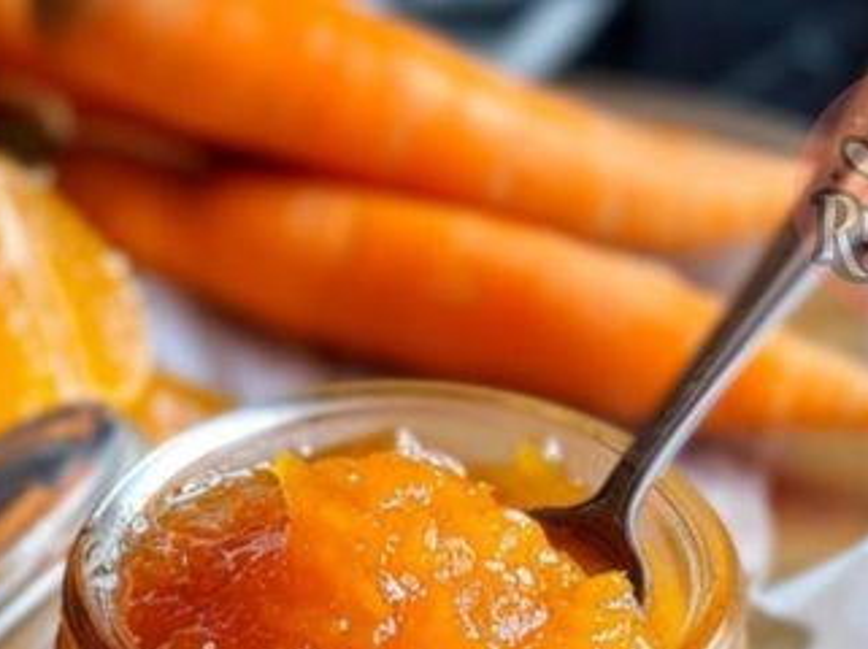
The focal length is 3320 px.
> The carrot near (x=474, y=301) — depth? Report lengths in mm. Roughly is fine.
~510 mm
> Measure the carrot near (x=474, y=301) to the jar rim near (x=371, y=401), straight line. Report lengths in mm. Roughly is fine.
~141 mm
